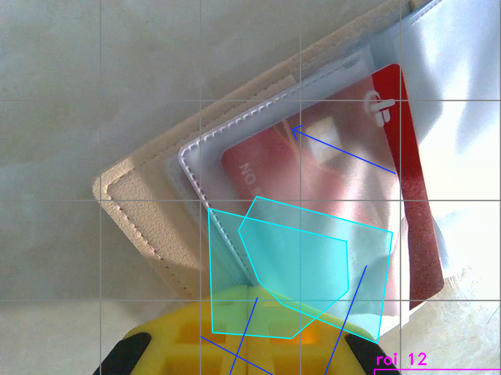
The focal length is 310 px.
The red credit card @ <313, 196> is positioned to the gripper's right.
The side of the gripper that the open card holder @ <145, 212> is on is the left.
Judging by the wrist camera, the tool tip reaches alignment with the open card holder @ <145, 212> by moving up.
